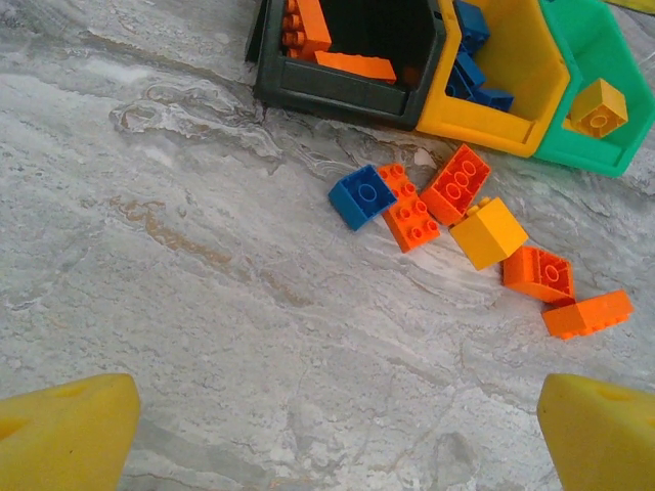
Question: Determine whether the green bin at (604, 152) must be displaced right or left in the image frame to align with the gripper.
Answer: Left.

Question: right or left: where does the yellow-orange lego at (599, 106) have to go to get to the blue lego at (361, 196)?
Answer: Left.

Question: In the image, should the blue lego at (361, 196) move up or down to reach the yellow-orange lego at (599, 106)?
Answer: Up.

